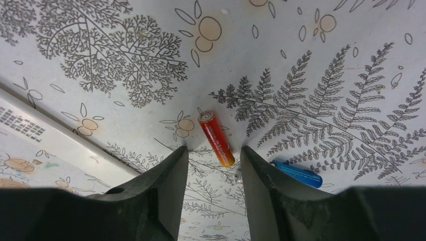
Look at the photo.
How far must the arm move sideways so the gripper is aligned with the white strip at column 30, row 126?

Left by 4.4 in

